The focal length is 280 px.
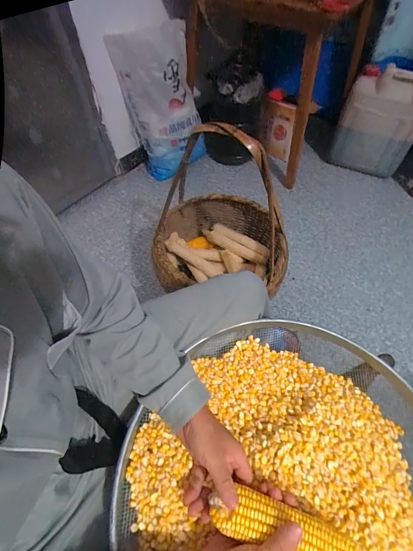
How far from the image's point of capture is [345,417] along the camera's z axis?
47.7 centimetres

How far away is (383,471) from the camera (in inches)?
17.53

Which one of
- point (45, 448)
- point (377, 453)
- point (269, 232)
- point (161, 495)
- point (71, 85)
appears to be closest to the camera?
point (45, 448)

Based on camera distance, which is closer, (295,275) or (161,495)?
(161,495)

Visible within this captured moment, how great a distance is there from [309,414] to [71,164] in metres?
1.250

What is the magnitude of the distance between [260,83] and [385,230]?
31.28 inches

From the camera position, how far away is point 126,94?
1080 mm

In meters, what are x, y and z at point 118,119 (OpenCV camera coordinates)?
(-0.360, -0.639, 1.170)

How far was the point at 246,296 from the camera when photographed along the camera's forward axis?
1.704ft

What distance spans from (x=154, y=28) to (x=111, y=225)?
668mm

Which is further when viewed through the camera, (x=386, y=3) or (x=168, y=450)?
(x=386, y=3)

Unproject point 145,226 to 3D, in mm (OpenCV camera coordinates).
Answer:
(-257, -207, 1200)

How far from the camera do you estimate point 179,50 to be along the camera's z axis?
952mm

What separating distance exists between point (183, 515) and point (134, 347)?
241 millimetres

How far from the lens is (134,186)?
1.317 meters

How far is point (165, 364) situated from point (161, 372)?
1.4 centimetres

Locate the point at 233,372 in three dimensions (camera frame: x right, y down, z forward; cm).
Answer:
(4.9, 17.8, 52.0)

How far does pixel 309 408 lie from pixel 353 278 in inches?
30.80

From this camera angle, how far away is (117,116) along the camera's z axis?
3.797 feet

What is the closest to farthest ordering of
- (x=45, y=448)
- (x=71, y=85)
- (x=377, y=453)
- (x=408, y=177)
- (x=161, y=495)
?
(x=45, y=448)
(x=161, y=495)
(x=377, y=453)
(x=71, y=85)
(x=408, y=177)

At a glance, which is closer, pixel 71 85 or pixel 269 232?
pixel 269 232

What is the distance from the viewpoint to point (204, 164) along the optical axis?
1.354 metres

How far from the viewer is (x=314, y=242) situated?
46.99 inches
